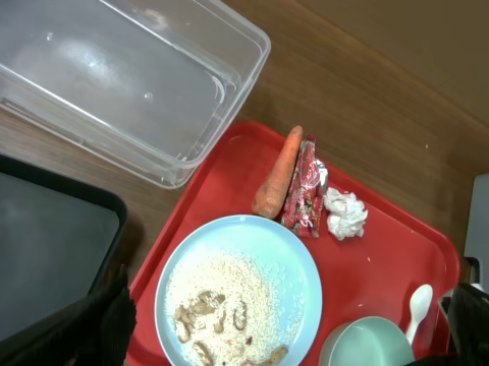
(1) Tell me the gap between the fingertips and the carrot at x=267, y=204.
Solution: 0.290 metres.
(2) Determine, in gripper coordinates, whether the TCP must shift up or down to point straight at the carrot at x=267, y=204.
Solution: Down.
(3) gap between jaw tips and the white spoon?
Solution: 0.428 metres.
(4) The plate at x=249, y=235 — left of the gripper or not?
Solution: Yes.
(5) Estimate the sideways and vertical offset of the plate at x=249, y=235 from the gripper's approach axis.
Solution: 0.051 metres to the left, 0.153 metres down.
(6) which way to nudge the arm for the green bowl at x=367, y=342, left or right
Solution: Right.
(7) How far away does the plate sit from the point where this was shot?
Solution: 0.390 metres.
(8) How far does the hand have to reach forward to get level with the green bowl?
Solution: 0.213 metres.
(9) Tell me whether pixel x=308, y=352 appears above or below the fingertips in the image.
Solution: Below.
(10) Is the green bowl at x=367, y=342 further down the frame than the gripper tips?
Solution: Yes.
